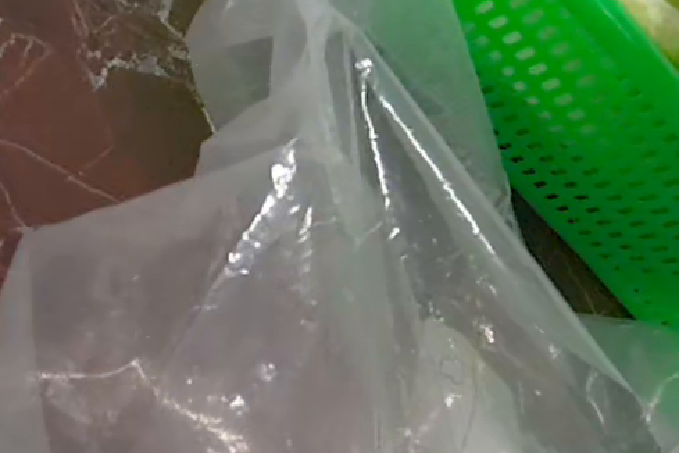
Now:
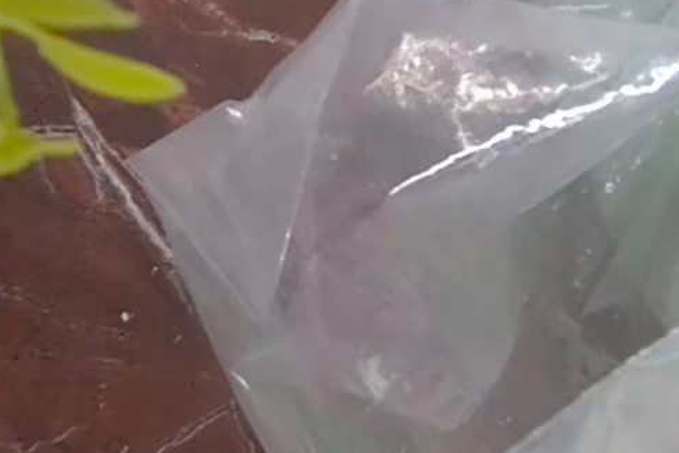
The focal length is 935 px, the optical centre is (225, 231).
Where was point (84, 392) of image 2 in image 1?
out of view
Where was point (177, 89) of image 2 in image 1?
out of view
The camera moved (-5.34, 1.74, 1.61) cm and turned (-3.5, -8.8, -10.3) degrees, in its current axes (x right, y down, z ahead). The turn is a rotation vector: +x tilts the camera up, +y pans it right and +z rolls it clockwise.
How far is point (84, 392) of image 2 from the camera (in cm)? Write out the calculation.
Same point in image 1: out of view, so can't triangulate
Depth ≈ 18.3 cm
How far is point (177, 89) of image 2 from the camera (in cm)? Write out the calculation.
Same point in image 1: out of view, so can't triangulate
Depth ≈ 20.5 cm
